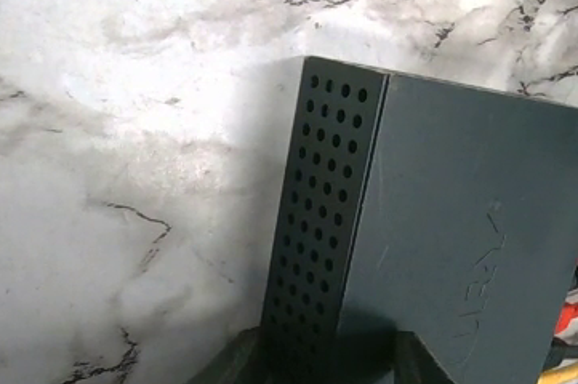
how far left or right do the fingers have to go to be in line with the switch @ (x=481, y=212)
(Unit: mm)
37 mm to the right
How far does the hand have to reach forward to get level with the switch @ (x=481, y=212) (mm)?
roughly 27 mm
